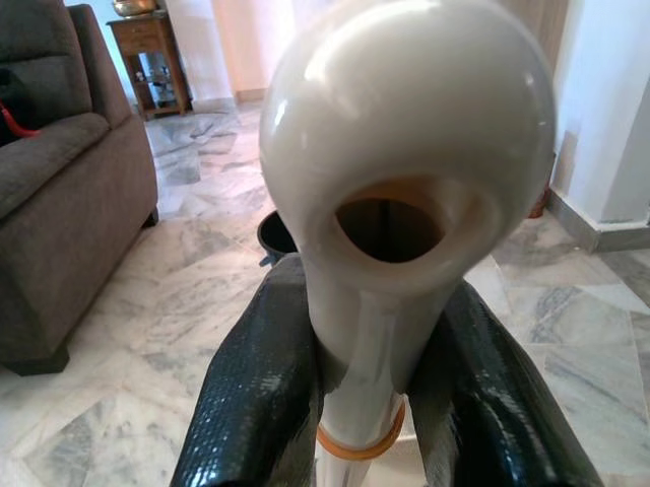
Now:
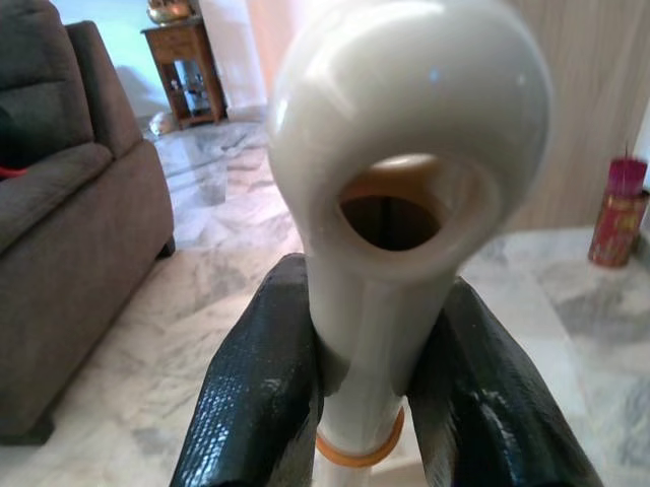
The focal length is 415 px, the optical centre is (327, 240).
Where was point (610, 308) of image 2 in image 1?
[529, 245]
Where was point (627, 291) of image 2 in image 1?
[541, 233]
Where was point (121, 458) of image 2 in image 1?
[136, 375]
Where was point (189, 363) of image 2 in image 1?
[186, 304]
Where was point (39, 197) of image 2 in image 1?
[57, 151]
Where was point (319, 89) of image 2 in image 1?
moved
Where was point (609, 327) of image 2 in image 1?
[528, 257]
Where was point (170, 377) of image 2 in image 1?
[170, 316]
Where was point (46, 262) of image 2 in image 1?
[64, 208]
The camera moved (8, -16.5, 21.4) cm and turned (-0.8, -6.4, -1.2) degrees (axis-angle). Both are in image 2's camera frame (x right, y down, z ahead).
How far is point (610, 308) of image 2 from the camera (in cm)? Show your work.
In image 1: (529, 245)
Lens distortion: small
Corrected for the turn = (529, 245) rotated by (0.8, 6.4, 1.2) degrees = (590, 244)
Disparity in y = 244 - 308 = -64 px
Pixels from centre = 244 - 240 = 4 px
Depth = (focal length × move down - pixels from centre × move ahead) / disparity = (415 × (-16.5) - 4 × 21.4) / (-64) = (-6847.5 - 85.6) / (-64) = -6933.1 / (-64) = 108.3 cm
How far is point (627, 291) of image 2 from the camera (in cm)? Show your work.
In image 1: (541, 233)
Lens distortion: small
Corrected for the turn = (541, 233) rotated by (0.8, 6.4, 1.2) degrees = (604, 232)
Disparity in y = 232 - 291 = -59 px
Pixels from centre = 232 - 240 = -8 px
Depth = (focal length × move down - pixels from centre × move ahead) / disparity = (415 × (-16.5) - (-8) × 21.4) / (-59) = (-6847.5 - (-171.2)) / (-59) = -6676.3 / (-59) = 113.2 cm
